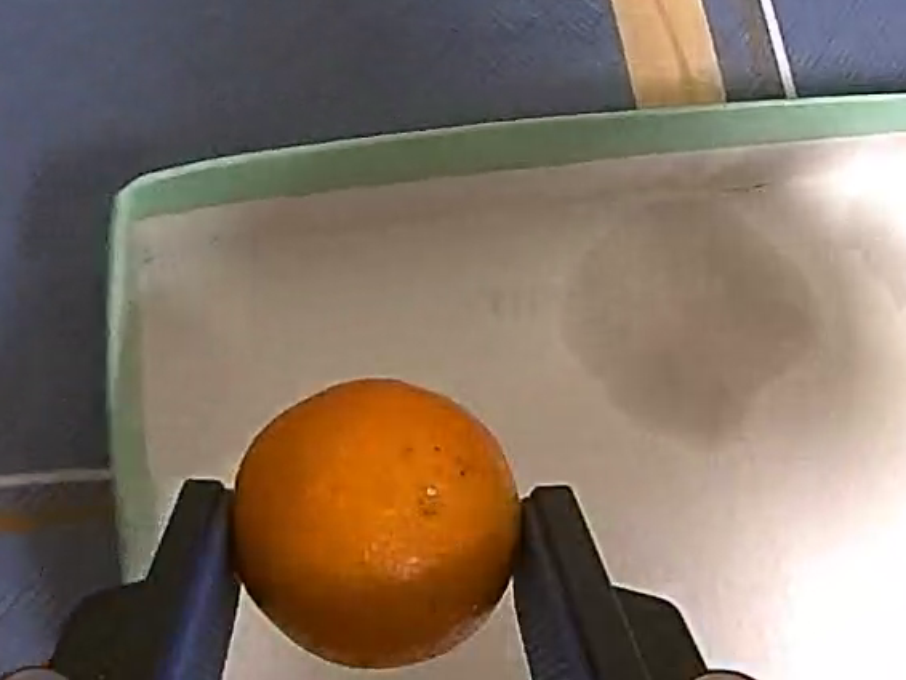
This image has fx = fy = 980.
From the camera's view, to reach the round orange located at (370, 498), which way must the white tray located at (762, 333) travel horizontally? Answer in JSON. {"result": "left"}
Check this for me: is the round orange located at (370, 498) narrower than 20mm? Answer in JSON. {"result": false}
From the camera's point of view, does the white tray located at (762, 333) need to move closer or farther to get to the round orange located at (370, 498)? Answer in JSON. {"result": "closer"}
